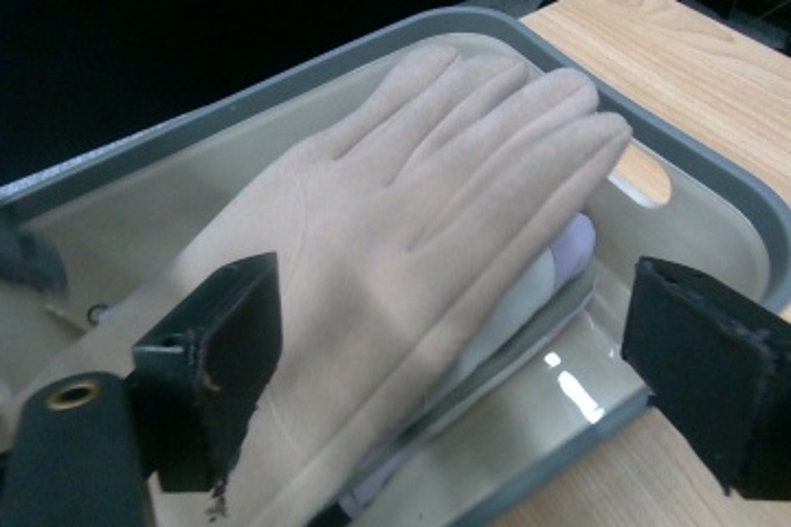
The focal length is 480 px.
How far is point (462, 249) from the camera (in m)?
0.13
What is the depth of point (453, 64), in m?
0.17
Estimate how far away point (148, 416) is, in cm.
6.2
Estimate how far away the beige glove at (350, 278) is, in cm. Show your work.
True span ≈ 8.1 cm
Edges: (255, 183), (442, 369)
Span in the image = sqrt((442 - 255)^2 + (369 - 183)^2) = 264 px
Depth = focal length * true span / span in the image = 480 * 8.1 / 264 = 14.7 cm
